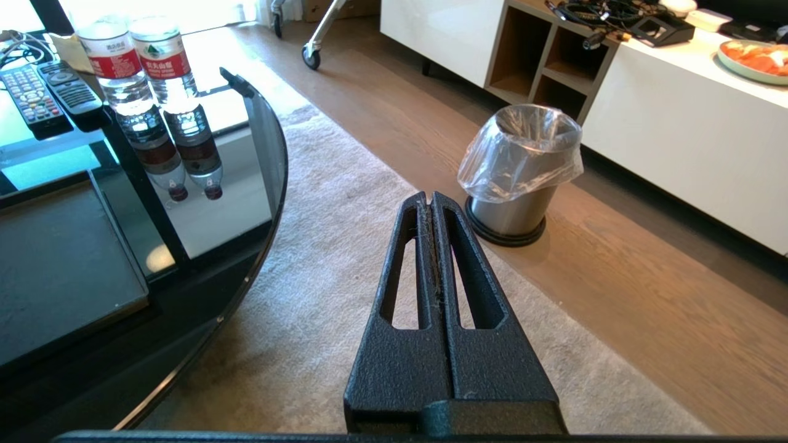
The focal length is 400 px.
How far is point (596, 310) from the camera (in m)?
0.949
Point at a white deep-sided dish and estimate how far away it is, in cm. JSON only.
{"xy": [745, 71], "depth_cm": 87.5}
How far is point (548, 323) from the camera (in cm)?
91.6
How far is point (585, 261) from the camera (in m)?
1.050
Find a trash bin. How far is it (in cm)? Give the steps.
Position in the image: (521, 160)
Endpoints: (471, 141), (553, 194)
Size in pixels = √((553 - 471)² + (194 - 141)²) = 98 px
Physical size ≈ 23.2 cm
Depth = focal length · physical size / size in pixels = 400 · 23.2 / 98 = 94.7 cm
